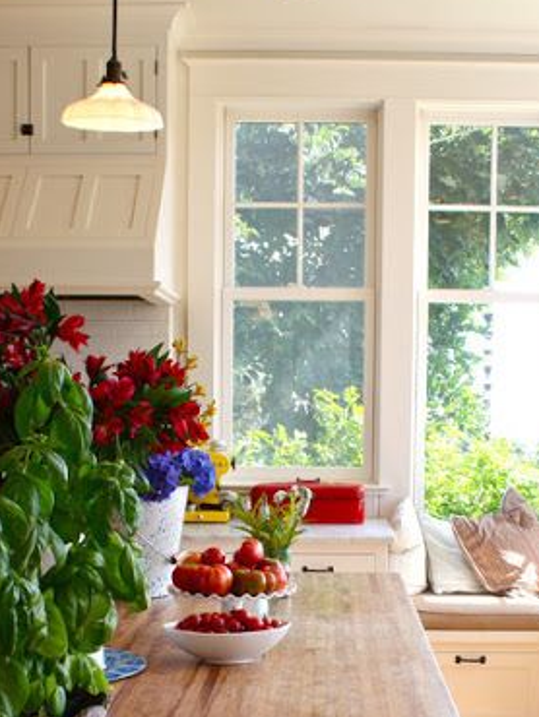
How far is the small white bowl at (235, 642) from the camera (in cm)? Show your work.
Edges: (166, 631), (289, 629)
Actual size ≈ 22.0 cm
Apparent size = √((289 − 166)² + (631 − 629)²) = 123 px
Focal length ≈ 1320 px
Distance from the camera = focal length × actual size ÷ apparent size = 1320 × 22.0 ÷ 123 = 236.1 cm
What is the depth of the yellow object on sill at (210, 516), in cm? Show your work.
Edges: (185, 516), (230, 517)
Actual size ≈ 18.1 cm
Apparent size = √((230 − 185)² + (517 − 516)²) = 45 px
Distance from the camera = focal length × actual size ÷ apparent size = 1320 × 18.1 ÷ 45 = 530.9 cm
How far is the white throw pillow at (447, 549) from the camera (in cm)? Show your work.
Edges: (423, 511), (464, 595)
Actual size ≈ 38.4 cm
Apparent size = √((464 − 423)² + (595 − 511)²) = 93 px
Distance from the camera = focal length × actual size ÷ apparent size = 1320 × 38.4 ÷ 93 = 545.0 cm
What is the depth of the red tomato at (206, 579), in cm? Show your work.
Edges: (172, 579), (232, 580)
Actual size ≈ 12.5 cm
Apparent size = √((232 − 172)² + (580 − 579)²) = 60 px
Distance from the camera = focal length × actual size ÷ apparent size = 1320 × 12.5 ÷ 60 = 275.0 cm
